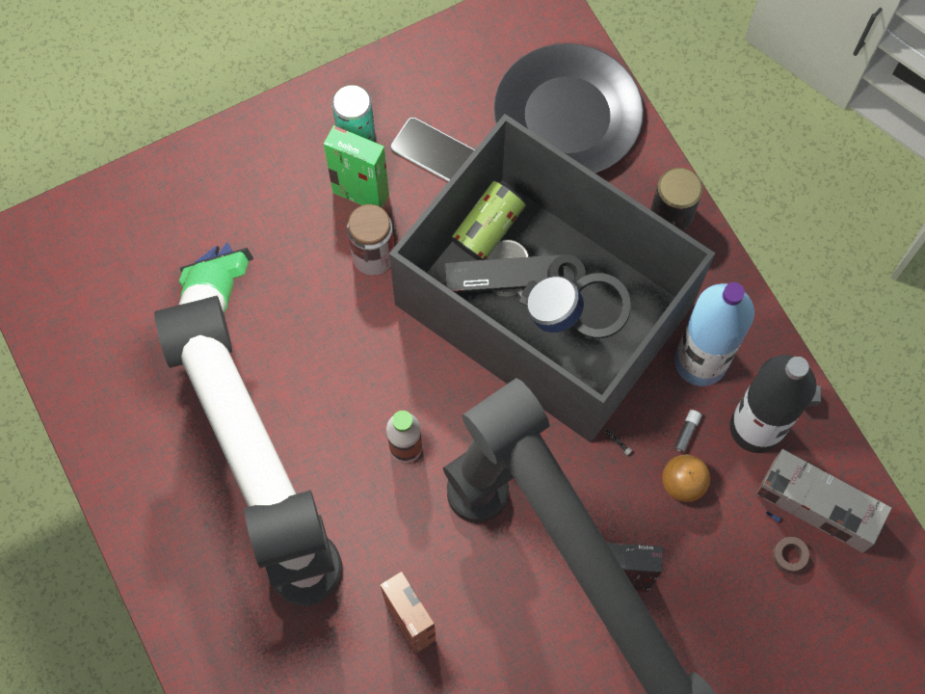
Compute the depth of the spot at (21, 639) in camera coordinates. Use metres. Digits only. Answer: 3.19
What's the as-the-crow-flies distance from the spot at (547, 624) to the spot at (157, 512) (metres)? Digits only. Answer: 0.64
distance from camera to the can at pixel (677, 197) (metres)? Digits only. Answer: 2.43
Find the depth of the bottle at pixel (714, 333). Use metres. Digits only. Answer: 2.21
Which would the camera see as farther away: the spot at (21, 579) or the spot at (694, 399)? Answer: spot at (21, 579)
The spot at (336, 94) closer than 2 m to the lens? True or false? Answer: false
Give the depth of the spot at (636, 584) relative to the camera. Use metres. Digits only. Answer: 2.27
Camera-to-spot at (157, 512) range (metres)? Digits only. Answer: 2.36
